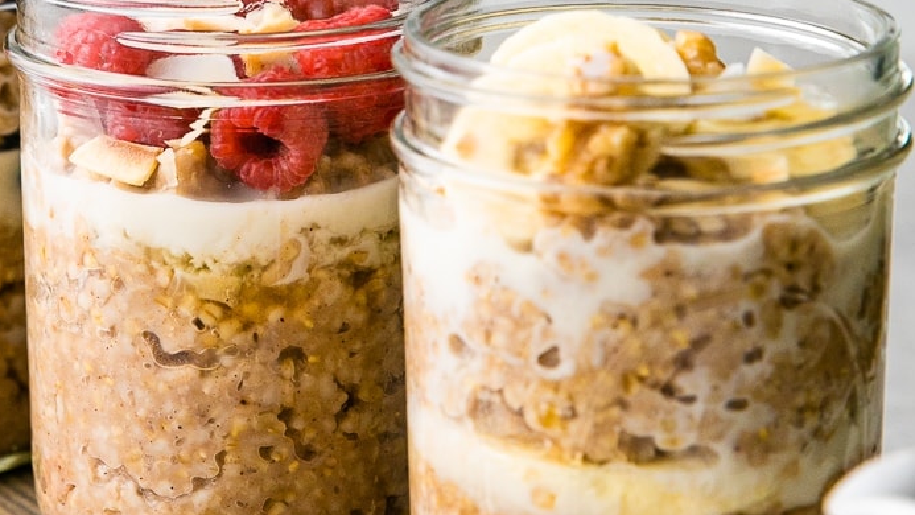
Input: How long is the banana slice @ (592,48) in actual size in centimetres? Tell me briefly.
Output: Maybe 3 cm.
